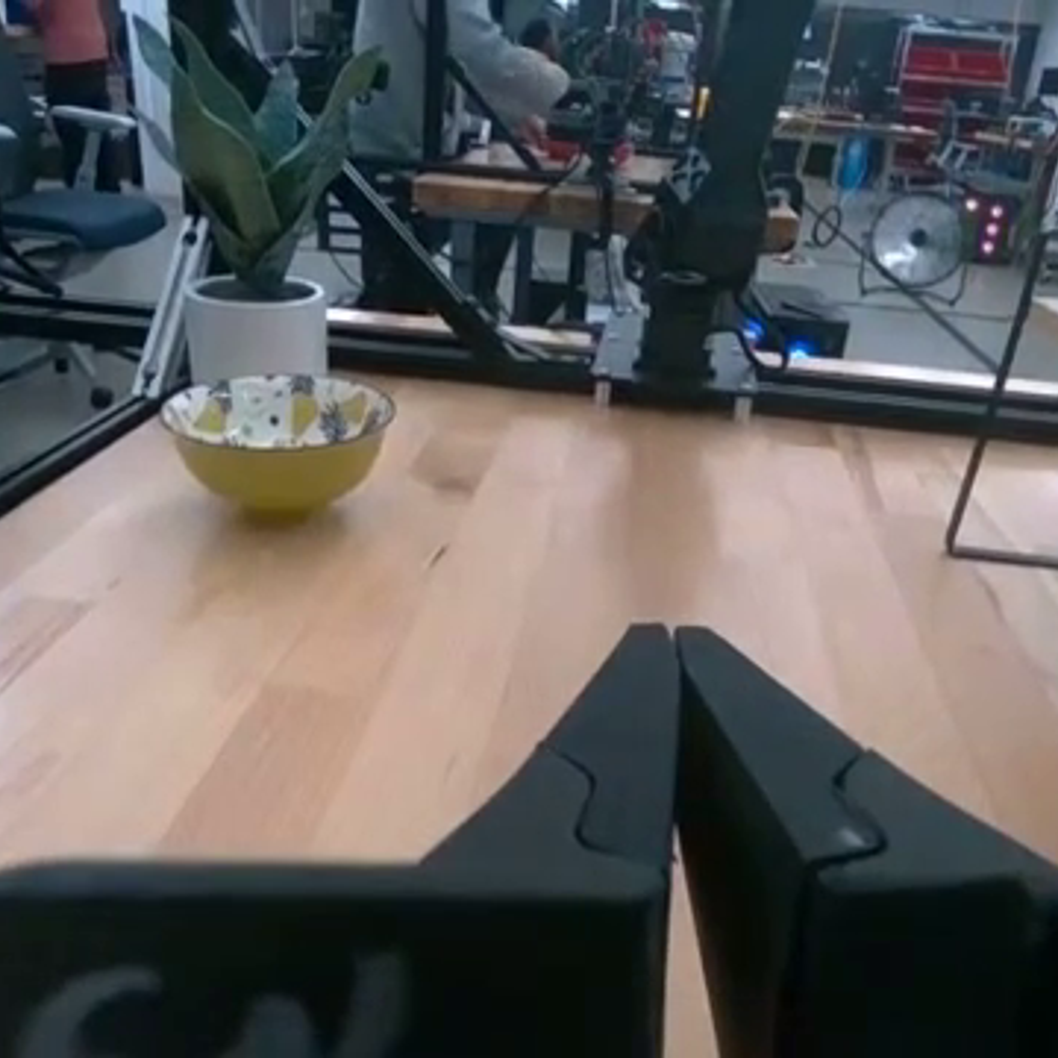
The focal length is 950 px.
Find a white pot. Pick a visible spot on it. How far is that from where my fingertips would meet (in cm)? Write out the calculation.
Where the fingertips would meet: pixel (669, 692), depth ≈ 10.9 cm
White pot: pixel (254, 336), depth ≈ 64.7 cm
Ahead = object depth − fingertip depth = 64.7 − 10.9 = 53.8 cm
Right of the fingertips ≈ -23.1 cm
Down from the fingertips ≈ -15.1 cm
Distance = √(ahead² + right² + down²) = √(53.8² + (-23.1)² + (-15.1)²) = 60.5 cm
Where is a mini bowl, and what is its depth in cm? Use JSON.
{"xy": [242, 412], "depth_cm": 56.0}
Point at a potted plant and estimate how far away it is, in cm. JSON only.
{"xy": [263, 163], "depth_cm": 60.9}
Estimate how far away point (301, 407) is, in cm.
57.0
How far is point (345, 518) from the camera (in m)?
0.55
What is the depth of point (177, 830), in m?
0.33
